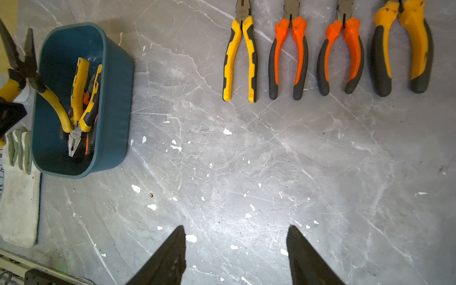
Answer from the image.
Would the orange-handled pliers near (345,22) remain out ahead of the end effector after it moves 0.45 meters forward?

No.

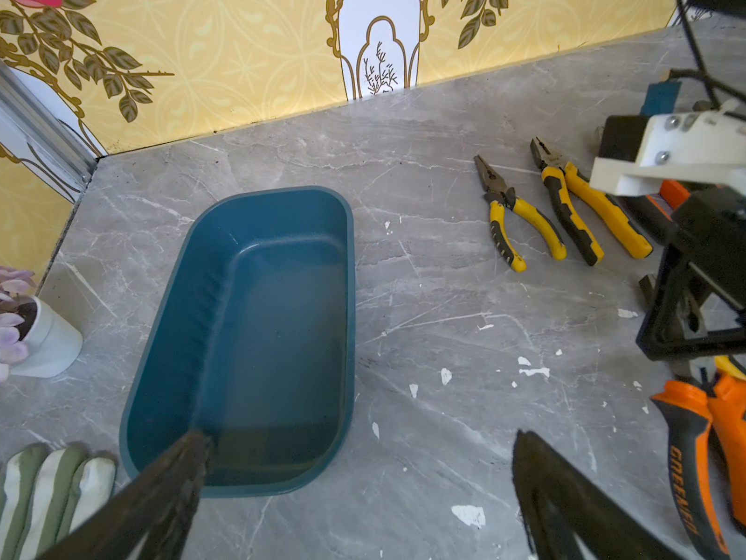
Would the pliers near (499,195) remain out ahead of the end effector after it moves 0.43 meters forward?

No.

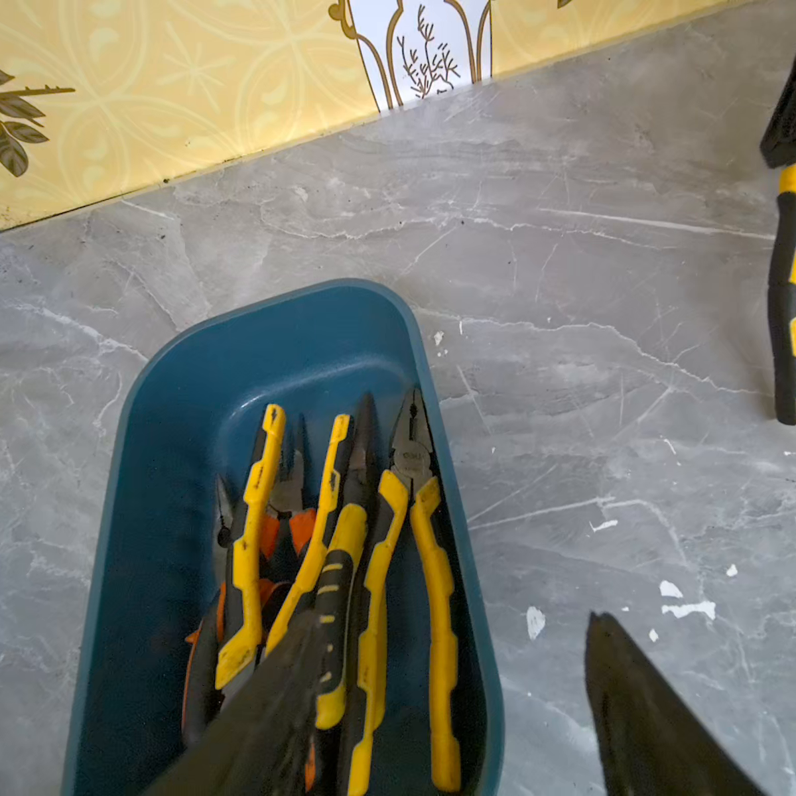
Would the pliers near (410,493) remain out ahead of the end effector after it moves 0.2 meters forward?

No.

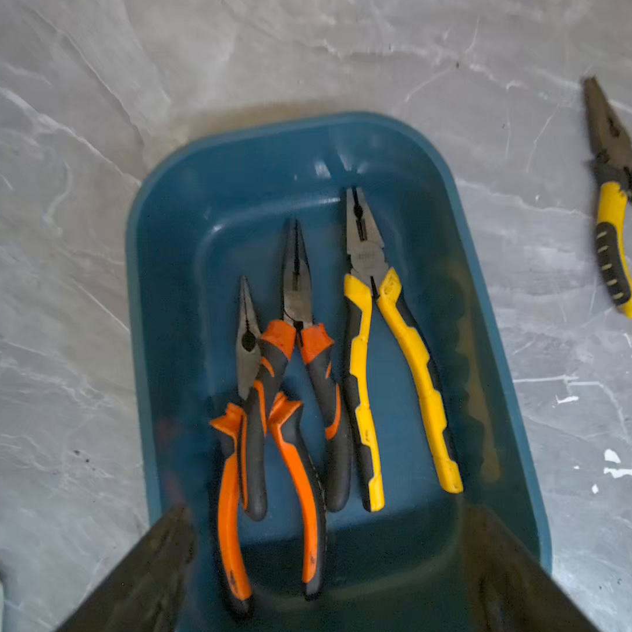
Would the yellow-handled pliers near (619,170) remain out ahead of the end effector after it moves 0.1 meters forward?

Yes.

